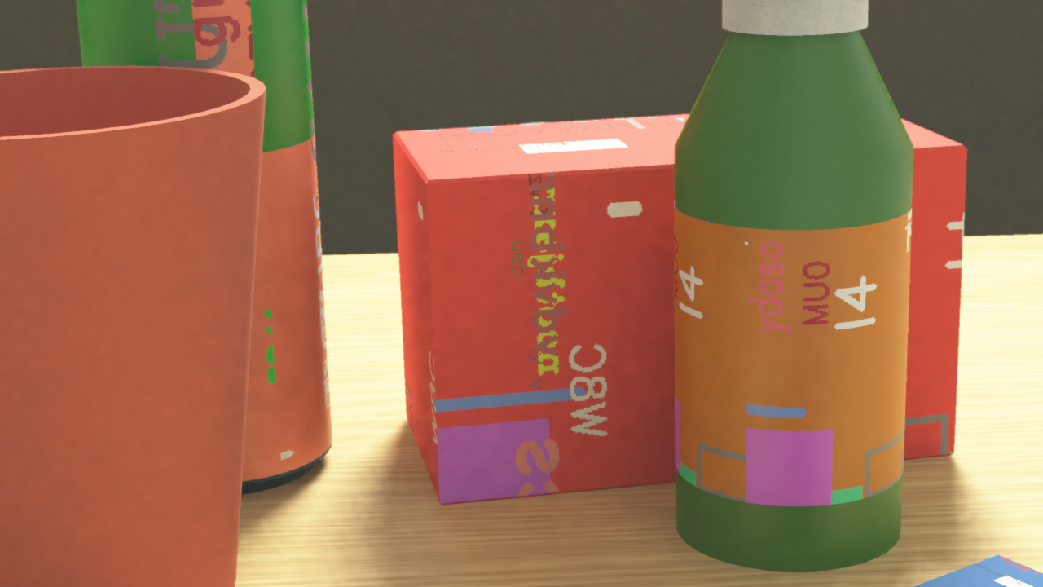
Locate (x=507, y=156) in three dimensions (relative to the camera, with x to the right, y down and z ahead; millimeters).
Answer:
(-3, -32, 417)

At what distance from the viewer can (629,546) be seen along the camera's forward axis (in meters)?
0.389

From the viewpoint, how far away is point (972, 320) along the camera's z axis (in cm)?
54.7

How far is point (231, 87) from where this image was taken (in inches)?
14.46

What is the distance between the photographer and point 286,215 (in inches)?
16.20

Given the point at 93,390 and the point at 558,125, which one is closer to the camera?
the point at 93,390

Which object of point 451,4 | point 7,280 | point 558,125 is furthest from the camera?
point 451,4

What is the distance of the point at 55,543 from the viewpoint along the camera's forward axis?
0.334 meters

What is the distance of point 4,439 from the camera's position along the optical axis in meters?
0.325

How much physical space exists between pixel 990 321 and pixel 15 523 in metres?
0.324

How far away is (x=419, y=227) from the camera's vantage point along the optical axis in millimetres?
412

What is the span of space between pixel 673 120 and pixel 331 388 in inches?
4.94

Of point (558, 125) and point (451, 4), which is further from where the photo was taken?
point (451, 4)

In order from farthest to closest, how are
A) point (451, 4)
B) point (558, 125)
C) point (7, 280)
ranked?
point (451, 4), point (558, 125), point (7, 280)

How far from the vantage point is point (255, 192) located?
0.348 metres

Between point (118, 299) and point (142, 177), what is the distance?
2.3cm

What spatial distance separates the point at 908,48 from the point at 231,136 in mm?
579

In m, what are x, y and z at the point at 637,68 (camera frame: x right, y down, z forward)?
(0.056, -0.108, 0.850)

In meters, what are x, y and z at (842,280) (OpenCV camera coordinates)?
(0.065, -0.003, 0.358)

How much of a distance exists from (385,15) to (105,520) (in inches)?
21.12

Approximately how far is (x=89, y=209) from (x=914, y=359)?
0.686ft

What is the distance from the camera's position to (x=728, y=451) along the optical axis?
37.2 cm

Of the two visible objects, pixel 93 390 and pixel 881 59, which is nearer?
pixel 93 390
